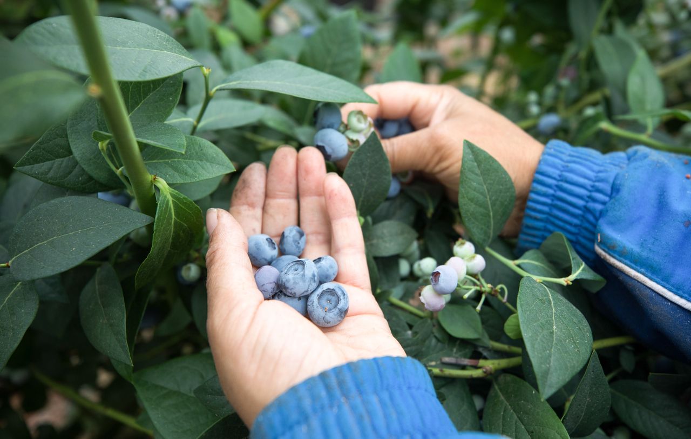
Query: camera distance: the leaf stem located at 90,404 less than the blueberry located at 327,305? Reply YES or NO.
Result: NO
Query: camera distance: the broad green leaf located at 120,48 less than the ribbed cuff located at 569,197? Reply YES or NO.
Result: YES
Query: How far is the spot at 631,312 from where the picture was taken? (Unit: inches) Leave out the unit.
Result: 13.1
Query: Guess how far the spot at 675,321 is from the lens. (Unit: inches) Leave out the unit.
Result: 12.1
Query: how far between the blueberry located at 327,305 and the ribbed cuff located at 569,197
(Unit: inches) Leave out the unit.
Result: 6.3
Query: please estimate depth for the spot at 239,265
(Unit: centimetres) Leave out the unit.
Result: 27.9
